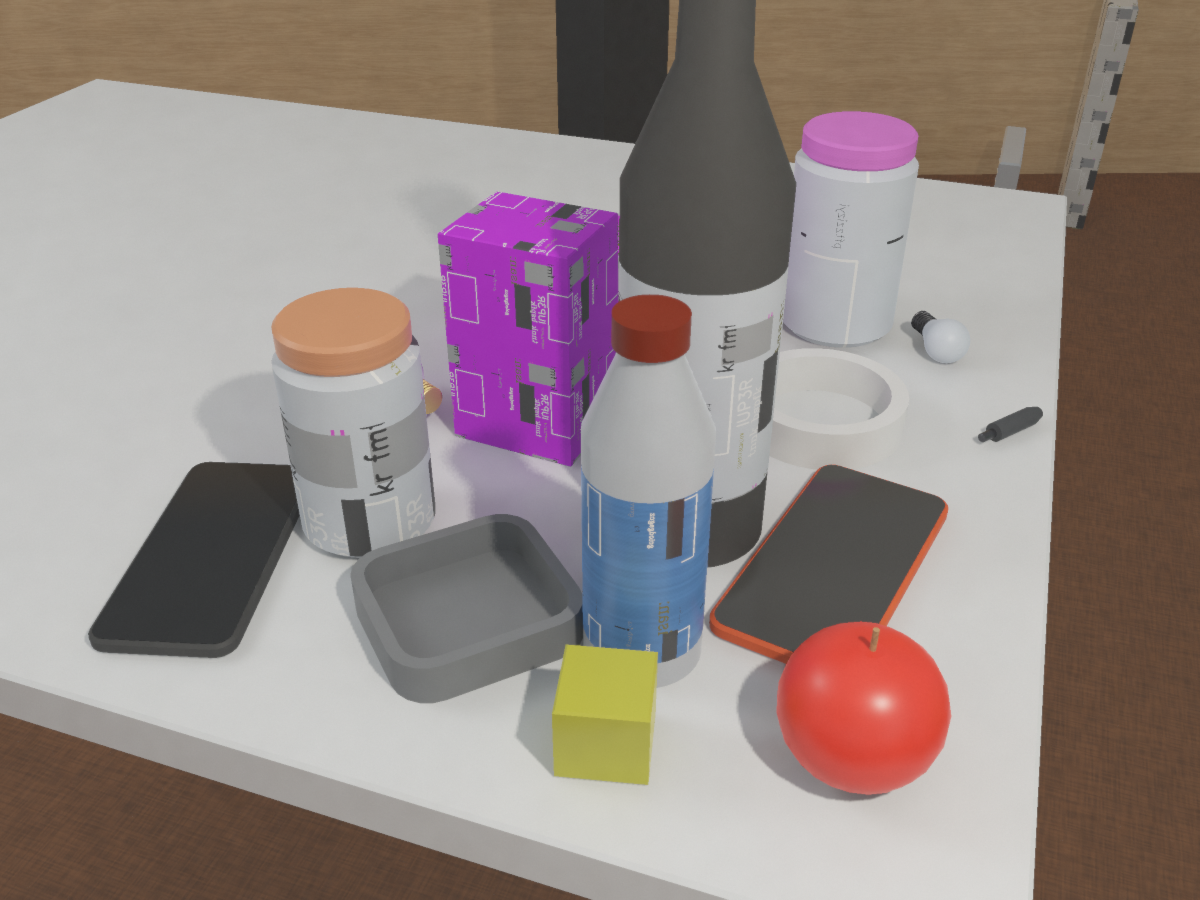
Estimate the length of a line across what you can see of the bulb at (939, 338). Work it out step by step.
Physical size ≈ 3.1 cm
Endpoints: (919, 332), (968, 347)
Size in pixels = √((968 − 919)² + (347 − 332)²) = 51 px
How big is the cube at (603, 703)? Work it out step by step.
Physical size ≈ 5.1 cm
Endpoints: (597, 779), (609, 648)
Size in pixels = √((609 − 597)² + (779 − 648)²) = 132 px
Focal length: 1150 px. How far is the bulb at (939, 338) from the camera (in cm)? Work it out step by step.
Depth = focal length × physical size ÷ size in pixels = 1150 × 3.1 ÷ 51 = 69.9 cm
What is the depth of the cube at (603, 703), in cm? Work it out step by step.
Depth = focal length × physical size ÷ size in pixels = 1150 × 5.1 ÷ 132 = 44.4 cm
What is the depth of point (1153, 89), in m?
2.902
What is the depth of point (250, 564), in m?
0.558
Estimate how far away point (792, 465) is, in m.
0.641
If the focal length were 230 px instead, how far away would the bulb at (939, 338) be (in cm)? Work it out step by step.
Depth = focal length × physical size ÷ size in pixels = 230 × 3.1 ÷ 51 = 14.0 cm
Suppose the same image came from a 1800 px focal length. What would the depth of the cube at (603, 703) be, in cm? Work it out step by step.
Depth = focal length × physical size ÷ size in pixels = 1800 × 5.1 ÷ 132 = 69.5 cm
